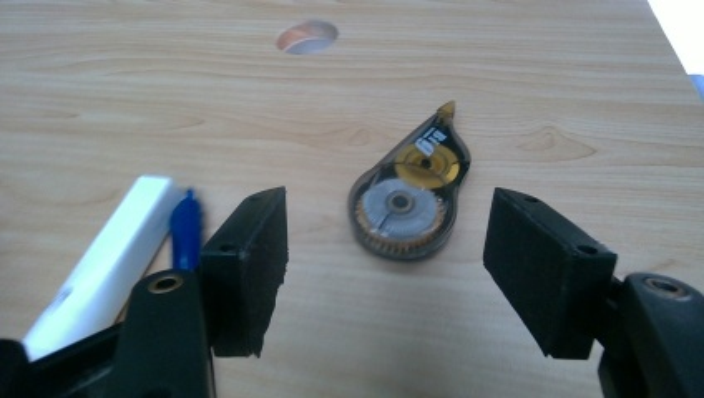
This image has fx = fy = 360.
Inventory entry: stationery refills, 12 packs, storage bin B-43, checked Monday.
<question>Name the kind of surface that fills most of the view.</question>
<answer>A light wood-grain tabletop</answer>
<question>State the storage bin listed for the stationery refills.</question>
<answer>B-43</answer>
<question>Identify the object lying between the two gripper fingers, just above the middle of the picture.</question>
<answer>It is a correction tape dispenser with a dark see-through case.</answer>
<question>How far does the point at (558, 325) lie from the point of view of this shot in inches? Leave out the unit.</question>
<answer>2.8</answer>
<question>Estimate how far from the lens the point at (216, 130) is. Report lengths in inches. Leave out the unit.</question>
<answer>8.9</answer>
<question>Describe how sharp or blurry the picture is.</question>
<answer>Slightly soft and blurry</answer>
<question>Estimate the camera's range to the correction tape dispenser seen at (407, 193). Report lengths in inches. Leave out the unit.</question>
<answer>6.5</answer>
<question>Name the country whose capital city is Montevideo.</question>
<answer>Uruguay</answer>
